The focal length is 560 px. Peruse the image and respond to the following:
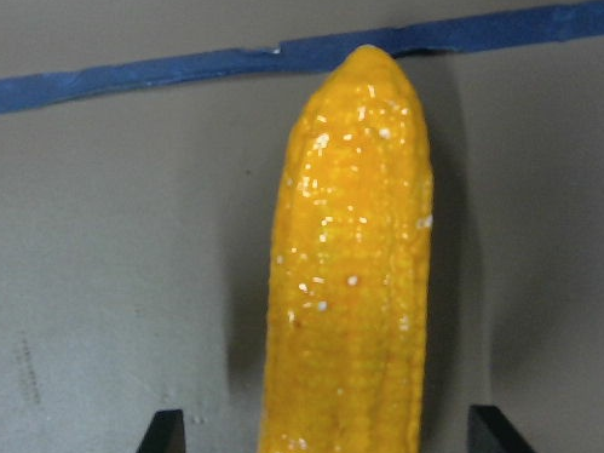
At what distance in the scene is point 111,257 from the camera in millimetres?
163

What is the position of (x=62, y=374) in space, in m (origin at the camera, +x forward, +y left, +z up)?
(0.167, 0.072, -0.045)

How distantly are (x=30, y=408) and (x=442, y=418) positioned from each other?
0.124m

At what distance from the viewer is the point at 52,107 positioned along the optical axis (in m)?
0.158

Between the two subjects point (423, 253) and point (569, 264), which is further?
point (569, 264)

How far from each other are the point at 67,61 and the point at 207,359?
0.095 m

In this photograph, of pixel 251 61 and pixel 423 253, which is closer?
pixel 423 253

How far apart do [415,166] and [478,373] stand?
0.074 m

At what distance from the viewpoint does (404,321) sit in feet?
0.420

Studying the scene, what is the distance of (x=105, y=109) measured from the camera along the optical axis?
0.518ft

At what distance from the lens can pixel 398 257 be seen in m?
0.127

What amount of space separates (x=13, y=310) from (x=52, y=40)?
8.0 cm

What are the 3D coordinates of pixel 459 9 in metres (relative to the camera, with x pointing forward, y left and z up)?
(0.155, -0.043, 0.060)

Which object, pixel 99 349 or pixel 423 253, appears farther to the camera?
pixel 99 349

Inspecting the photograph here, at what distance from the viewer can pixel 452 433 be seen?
16.9 centimetres

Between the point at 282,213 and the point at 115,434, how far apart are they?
91 mm

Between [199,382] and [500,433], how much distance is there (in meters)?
0.085

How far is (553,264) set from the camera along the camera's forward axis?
163 mm

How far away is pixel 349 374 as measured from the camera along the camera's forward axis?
0.127 meters

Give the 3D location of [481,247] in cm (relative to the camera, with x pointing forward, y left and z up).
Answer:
(16.3, -5.2, -0.6)

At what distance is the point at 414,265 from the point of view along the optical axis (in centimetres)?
12.9
